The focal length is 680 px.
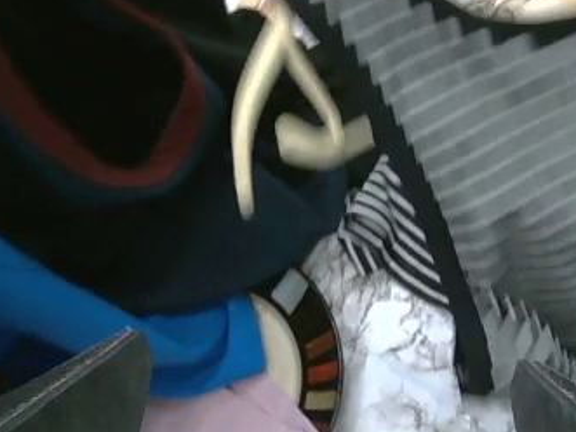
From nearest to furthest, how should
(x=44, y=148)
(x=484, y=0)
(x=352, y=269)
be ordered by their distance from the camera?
(x=44, y=148) → (x=352, y=269) → (x=484, y=0)

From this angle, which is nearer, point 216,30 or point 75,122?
point 75,122

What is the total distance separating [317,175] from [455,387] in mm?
185

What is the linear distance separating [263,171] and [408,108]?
0.712 ft

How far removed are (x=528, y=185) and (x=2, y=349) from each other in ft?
1.033

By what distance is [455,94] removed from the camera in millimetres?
286

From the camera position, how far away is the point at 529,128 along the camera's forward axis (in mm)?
292

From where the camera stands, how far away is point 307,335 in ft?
1.538

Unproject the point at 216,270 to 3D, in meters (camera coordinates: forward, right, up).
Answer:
(0.479, -0.049, -0.039)

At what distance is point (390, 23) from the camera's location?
0.891 ft

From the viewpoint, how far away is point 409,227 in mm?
471

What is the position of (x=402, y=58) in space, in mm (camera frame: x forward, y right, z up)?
(278, 46, 63)

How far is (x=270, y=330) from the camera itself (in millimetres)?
487

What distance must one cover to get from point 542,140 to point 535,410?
0.644 feet

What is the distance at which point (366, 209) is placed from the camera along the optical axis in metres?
0.498

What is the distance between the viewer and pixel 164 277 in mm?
473

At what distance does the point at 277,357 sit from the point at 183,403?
7.4 centimetres

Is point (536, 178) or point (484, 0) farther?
point (484, 0)

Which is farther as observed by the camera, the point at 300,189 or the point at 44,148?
the point at 300,189

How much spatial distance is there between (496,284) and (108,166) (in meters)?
0.212

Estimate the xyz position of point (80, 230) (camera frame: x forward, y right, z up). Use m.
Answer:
(0.399, -0.117, -0.009)

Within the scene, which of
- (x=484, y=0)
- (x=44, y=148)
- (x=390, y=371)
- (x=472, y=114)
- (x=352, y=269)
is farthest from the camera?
(x=484, y=0)

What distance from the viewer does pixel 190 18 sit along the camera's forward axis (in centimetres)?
44.5
